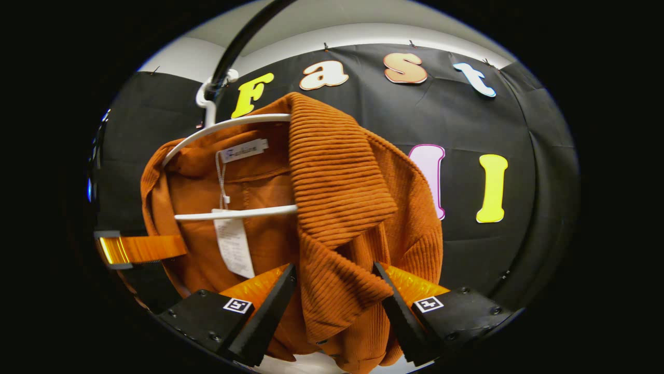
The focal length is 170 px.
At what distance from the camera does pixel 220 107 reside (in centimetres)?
73.7

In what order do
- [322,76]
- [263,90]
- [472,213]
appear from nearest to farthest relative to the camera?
[472,213] < [322,76] < [263,90]

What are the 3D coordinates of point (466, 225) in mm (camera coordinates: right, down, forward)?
(448, 130, 412)

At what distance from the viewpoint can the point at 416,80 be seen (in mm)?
474

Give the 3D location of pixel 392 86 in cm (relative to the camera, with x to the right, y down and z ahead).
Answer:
(23.8, -47.3, 50.5)

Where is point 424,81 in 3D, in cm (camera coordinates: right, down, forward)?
(38.4, -52.4, 46.6)

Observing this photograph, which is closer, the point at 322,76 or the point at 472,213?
the point at 472,213

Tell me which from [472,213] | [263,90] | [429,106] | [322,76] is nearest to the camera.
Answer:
[472,213]

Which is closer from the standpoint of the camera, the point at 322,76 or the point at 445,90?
the point at 445,90

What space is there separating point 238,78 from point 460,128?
4.270 feet

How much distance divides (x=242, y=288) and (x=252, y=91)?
0.991 m

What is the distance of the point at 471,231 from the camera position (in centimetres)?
40.3

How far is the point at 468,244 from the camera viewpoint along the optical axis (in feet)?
1.320

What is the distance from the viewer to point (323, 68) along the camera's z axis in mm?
581

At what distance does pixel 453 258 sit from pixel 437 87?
0.760m

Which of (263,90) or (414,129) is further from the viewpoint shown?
(263,90)

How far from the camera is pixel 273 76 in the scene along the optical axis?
649 mm

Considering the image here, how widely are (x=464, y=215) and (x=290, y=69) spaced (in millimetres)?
1075

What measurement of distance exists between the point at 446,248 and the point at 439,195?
0.207 metres

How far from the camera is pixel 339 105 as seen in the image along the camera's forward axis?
0.551 metres

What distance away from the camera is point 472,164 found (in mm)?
418

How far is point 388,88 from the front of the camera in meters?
0.508

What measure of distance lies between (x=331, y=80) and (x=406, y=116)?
1.205 feet
